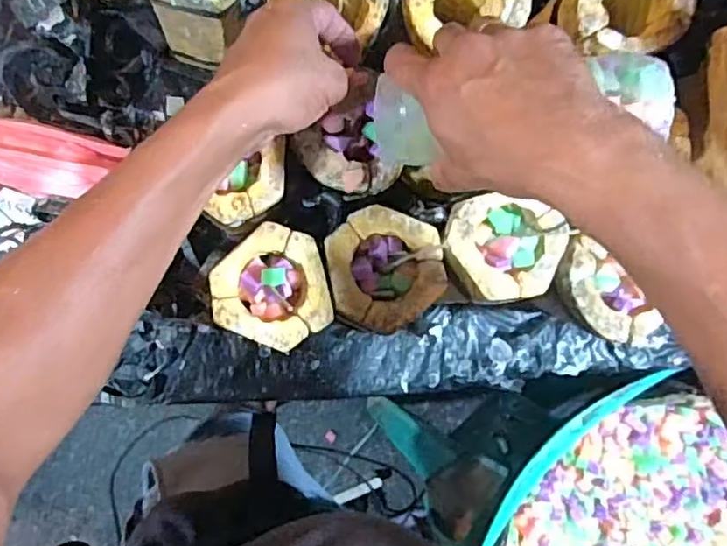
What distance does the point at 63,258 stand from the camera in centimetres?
30.4

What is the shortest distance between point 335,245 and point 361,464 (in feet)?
3.103

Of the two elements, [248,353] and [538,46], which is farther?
[248,353]

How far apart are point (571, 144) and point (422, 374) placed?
0.347 metres

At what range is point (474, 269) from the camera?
18.91 inches

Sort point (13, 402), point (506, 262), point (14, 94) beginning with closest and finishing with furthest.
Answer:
point (13, 402) → point (506, 262) → point (14, 94)

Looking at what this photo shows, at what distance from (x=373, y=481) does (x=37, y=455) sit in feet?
3.490

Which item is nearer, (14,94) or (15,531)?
(14,94)

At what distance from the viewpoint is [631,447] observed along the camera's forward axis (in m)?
0.872

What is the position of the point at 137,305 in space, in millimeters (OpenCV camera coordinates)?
(-129, 19, 337)

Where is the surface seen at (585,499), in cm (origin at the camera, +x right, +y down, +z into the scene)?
(28.0, 29.1, 86.9)

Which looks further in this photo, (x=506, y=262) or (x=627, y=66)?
(x=506, y=262)

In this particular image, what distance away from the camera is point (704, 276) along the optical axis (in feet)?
0.978

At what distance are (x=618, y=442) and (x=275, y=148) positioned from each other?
2.136 feet

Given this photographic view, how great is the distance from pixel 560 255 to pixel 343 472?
0.936 meters

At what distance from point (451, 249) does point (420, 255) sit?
0.079 ft

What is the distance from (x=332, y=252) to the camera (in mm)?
462

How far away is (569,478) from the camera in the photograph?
85.8cm

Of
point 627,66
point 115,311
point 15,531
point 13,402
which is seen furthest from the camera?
point 15,531

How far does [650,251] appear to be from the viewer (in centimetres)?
31.1

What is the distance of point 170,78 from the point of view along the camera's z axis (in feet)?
1.900

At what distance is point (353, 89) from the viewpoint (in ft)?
1.467

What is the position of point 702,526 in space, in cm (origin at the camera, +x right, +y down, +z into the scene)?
(44.6, 33.8, 92.8)
